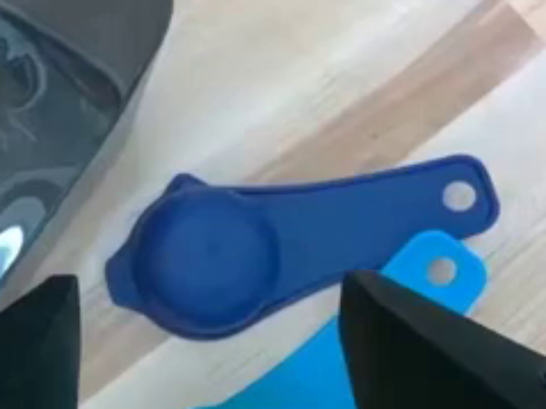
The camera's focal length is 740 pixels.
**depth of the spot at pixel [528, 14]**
Approximately 325 millimeters

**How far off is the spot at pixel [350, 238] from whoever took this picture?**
Approximately 278 millimeters

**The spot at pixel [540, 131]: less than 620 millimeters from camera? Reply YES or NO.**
YES

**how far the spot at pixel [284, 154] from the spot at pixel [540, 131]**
Approximately 103 millimeters

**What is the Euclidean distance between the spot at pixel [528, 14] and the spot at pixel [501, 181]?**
Approximately 77 millimeters

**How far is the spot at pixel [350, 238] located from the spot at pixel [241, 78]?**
Approximately 73 millimeters

